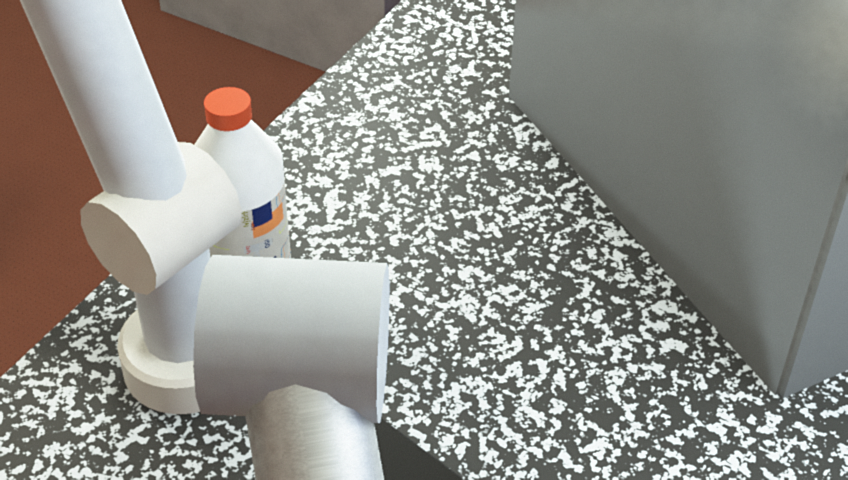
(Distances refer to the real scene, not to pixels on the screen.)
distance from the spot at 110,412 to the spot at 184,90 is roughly 171.1 centimetres
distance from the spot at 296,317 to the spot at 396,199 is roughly 60.9 centimetres
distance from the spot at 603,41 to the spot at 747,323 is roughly 22.9 centimetres
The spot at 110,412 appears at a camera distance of 88.9 centimetres.
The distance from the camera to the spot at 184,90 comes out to 253.4 centimetres.
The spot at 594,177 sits 104.5 centimetres from the camera.
